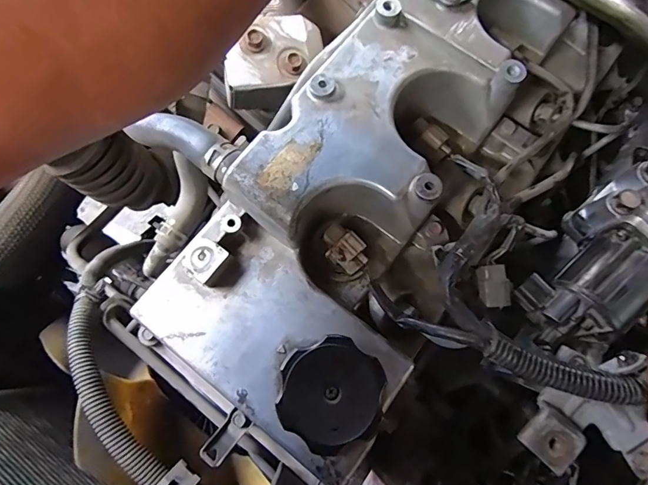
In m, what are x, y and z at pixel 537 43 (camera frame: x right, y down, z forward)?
(0.182, -0.170, 0.338)

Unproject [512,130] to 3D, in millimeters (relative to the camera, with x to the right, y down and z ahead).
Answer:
(152, -90, 320)

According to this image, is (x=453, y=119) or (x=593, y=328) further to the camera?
(x=453, y=119)

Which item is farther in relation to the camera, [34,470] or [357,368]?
[34,470]

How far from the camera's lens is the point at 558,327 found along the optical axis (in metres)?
0.26

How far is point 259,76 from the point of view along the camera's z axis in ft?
1.01

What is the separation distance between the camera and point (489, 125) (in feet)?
1.00

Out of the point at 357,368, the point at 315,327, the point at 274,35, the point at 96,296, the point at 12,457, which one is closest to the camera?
the point at 357,368

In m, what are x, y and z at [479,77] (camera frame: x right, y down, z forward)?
(0.110, -0.116, 0.280)

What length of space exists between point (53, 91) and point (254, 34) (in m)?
0.20

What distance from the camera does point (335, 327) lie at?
0.897ft

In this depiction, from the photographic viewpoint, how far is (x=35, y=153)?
151 mm

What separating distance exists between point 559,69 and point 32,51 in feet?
1.35

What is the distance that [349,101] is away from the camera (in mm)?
275

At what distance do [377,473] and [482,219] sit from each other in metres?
0.22

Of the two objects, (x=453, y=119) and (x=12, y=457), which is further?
(x=12, y=457)

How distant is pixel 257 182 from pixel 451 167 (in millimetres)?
159

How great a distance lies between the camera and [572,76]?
1.220ft

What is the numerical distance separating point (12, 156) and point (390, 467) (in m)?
0.32

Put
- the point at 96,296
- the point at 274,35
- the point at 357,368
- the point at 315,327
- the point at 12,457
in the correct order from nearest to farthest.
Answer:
the point at 357,368, the point at 315,327, the point at 274,35, the point at 96,296, the point at 12,457

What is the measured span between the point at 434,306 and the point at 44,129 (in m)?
0.26

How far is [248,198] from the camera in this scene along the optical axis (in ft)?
0.86

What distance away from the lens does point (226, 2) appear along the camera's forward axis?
0.519 ft
